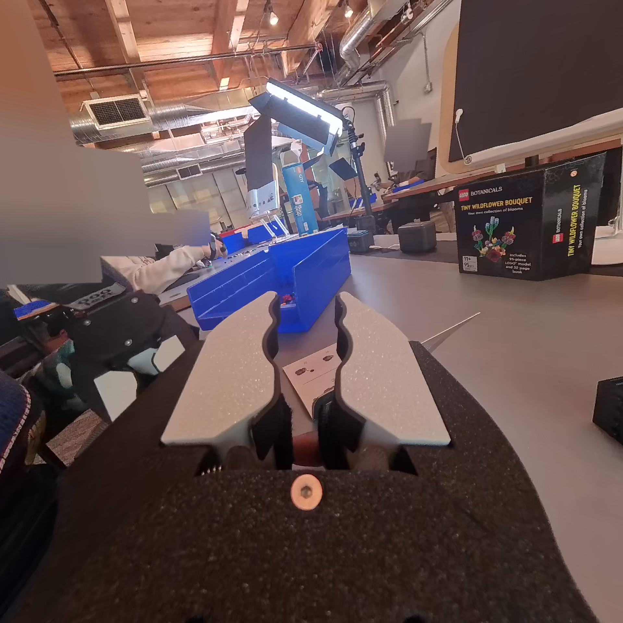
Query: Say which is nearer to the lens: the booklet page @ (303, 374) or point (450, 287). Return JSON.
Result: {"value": "booklet page @ (303, 374)"}
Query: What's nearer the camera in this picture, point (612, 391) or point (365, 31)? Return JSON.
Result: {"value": "point (612, 391)"}
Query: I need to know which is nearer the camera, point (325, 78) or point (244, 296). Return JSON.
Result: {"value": "point (244, 296)"}
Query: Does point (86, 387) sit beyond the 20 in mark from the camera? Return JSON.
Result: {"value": false}
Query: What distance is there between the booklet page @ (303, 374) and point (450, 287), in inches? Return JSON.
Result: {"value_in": 10.4}
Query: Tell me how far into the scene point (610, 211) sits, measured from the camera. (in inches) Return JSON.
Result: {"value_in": 54.7}
